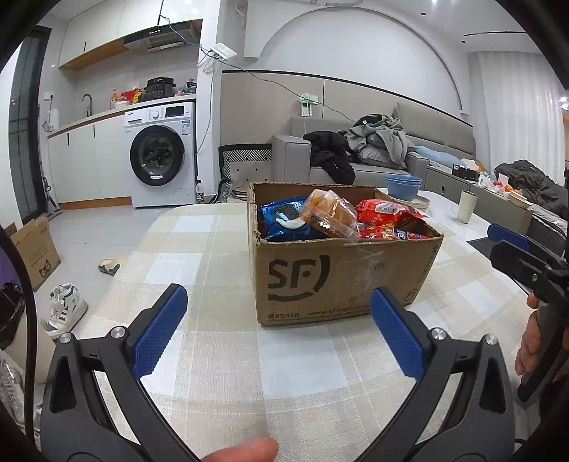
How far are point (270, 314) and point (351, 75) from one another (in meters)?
3.520

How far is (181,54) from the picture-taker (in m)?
2.042

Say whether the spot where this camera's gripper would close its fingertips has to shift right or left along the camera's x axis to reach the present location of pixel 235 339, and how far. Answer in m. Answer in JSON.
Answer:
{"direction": "left", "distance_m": 0.049}

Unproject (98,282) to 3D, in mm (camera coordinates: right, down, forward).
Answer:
(-1177, 383, 1054)

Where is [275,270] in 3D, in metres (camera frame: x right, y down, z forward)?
(-0.001, 0.045, 0.213)

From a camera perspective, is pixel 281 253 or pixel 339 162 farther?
pixel 339 162

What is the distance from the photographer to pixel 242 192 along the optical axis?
268.7 centimetres

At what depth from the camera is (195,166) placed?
207.5 cm

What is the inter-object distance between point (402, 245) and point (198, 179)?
219.9 centimetres

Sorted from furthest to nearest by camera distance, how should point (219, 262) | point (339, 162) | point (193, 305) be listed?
point (339, 162)
point (219, 262)
point (193, 305)

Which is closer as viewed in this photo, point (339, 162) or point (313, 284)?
point (313, 284)

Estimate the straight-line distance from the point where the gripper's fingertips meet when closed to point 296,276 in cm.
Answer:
9.3

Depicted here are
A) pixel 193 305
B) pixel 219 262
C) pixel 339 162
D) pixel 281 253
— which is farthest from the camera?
pixel 339 162

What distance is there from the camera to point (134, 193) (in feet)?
6.859

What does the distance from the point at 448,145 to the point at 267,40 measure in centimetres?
365.5

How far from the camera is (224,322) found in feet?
0.864

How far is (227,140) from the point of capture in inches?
111.57

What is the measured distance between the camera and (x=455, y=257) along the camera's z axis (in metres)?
0.392

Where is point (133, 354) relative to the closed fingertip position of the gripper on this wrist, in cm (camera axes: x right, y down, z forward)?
(-5.2, 1.3, -7.4)

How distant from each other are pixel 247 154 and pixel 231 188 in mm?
519

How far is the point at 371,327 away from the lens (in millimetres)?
251

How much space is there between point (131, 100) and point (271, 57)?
1976 millimetres

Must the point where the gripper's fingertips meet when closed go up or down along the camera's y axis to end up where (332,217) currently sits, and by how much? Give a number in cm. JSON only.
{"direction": "up", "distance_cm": 4.2}

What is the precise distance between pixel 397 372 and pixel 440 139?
14.350 feet

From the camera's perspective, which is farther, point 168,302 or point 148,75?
point 148,75

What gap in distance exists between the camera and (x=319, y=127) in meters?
2.795

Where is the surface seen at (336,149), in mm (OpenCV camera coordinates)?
(619, -777, 2112)
